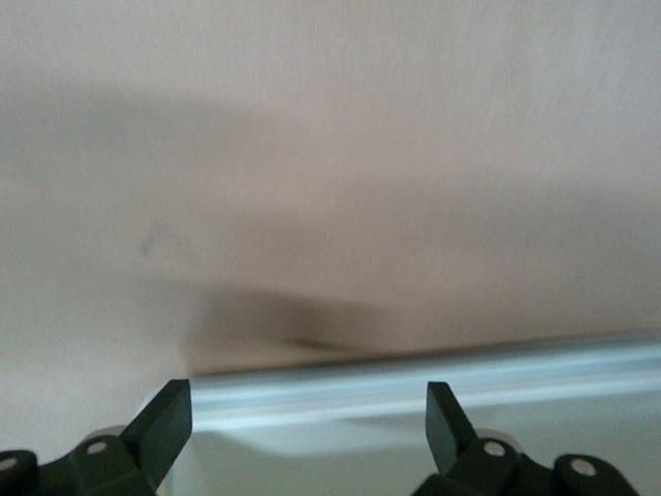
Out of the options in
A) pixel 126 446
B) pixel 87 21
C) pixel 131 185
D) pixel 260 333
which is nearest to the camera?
pixel 126 446

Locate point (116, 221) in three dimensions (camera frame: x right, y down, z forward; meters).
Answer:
(-0.097, -0.014, 0.178)

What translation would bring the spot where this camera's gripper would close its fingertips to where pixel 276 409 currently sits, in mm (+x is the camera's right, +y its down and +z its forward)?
(-17, 12, 25)

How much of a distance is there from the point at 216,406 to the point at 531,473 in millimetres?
140

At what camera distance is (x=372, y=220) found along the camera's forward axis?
0.175 m

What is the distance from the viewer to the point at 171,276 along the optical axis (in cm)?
18.8

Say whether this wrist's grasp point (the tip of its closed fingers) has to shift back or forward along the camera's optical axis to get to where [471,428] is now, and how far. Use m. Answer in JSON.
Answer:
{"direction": "back", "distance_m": 0.046}

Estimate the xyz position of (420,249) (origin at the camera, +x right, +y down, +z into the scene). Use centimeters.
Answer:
(3.9, -0.1, 18.0)

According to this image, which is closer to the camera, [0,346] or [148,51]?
[148,51]

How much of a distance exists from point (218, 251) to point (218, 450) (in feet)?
0.322

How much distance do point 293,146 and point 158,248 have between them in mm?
78

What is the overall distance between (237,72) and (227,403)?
147 mm

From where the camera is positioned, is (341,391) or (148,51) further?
(341,391)

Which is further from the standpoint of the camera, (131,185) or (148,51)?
(131,185)

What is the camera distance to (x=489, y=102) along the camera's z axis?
0.155 meters

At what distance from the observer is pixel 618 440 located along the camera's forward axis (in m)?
0.204

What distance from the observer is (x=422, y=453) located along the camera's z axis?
0.197 m

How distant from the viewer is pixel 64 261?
0.186 m

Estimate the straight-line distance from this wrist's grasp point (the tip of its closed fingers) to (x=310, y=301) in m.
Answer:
0.048

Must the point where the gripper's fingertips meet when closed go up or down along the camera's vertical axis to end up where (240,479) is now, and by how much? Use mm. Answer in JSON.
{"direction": "down", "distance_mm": 53}

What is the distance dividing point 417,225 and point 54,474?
0.484ft

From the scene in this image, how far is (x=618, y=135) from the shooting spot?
15.9 cm

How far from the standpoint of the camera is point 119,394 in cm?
21.6

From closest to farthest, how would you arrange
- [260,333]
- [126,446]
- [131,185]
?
[126,446]
[131,185]
[260,333]

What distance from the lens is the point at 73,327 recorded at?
200 mm

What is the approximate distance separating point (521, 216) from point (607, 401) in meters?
0.108

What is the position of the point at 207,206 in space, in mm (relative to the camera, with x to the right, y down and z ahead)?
(-55, -20, 174)
